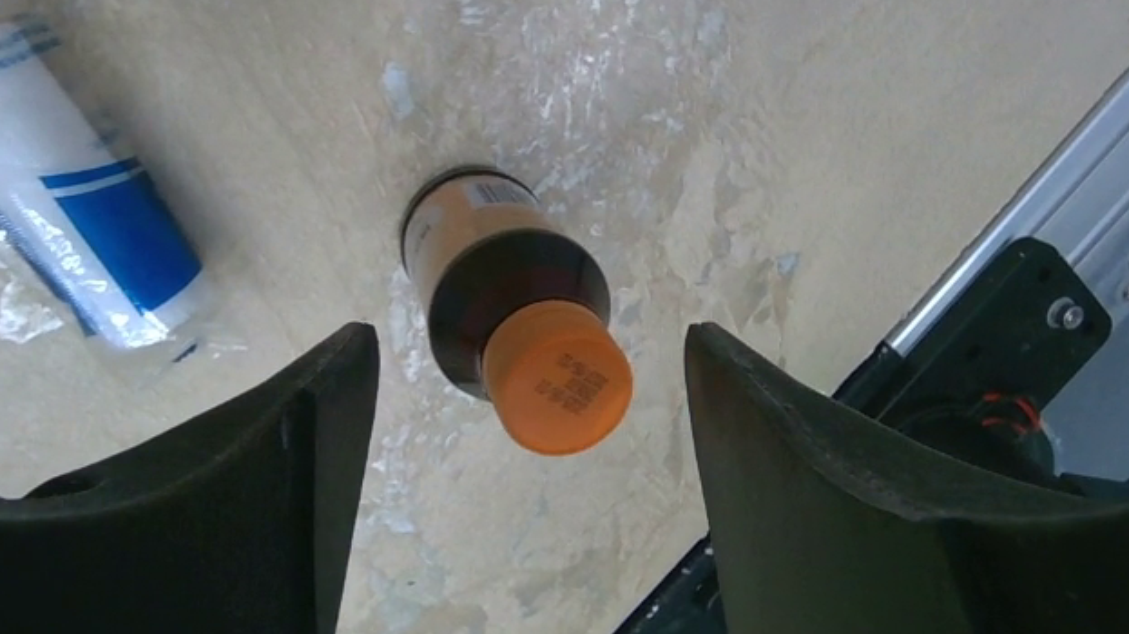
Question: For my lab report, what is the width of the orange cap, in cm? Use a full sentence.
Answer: To fit around the orange cap, the fingers should spread 2.7 centimetres.

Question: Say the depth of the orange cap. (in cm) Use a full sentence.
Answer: Measured from the camera, the orange cap is 15.5 centimetres away.

